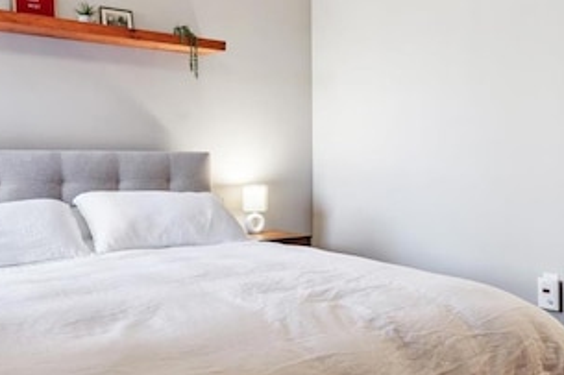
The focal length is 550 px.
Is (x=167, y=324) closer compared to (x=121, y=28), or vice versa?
(x=167, y=324)

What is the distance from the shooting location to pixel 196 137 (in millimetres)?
3863

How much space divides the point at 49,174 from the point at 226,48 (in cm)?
165

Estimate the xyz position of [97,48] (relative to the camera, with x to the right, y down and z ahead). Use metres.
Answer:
(-1.17, -0.88, 3.36)

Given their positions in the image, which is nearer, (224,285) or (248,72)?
(224,285)

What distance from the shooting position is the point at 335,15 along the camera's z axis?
14.4ft

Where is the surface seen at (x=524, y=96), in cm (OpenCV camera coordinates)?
(129, -50, 336)

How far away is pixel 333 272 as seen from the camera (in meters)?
2.10

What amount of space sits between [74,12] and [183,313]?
2464 mm

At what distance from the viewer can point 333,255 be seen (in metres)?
2.57

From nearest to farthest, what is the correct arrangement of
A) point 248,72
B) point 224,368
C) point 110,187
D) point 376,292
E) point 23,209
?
point 224,368 < point 376,292 < point 23,209 < point 110,187 < point 248,72

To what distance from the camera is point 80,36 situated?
10.2 ft

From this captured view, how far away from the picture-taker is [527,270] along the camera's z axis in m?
3.38

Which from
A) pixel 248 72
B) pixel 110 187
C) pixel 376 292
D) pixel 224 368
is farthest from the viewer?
pixel 248 72

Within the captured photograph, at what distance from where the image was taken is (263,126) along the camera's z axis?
4.26 meters

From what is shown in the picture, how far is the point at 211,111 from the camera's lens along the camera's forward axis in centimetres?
394

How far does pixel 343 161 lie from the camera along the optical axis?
14.3ft

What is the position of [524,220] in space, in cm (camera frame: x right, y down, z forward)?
(130, 18, 338)

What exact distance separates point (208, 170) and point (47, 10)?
56.5 inches

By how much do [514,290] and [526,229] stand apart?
351mm

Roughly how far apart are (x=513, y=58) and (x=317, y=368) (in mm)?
2648

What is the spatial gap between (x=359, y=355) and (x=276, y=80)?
10.4ft

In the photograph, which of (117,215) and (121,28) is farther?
(121,28)
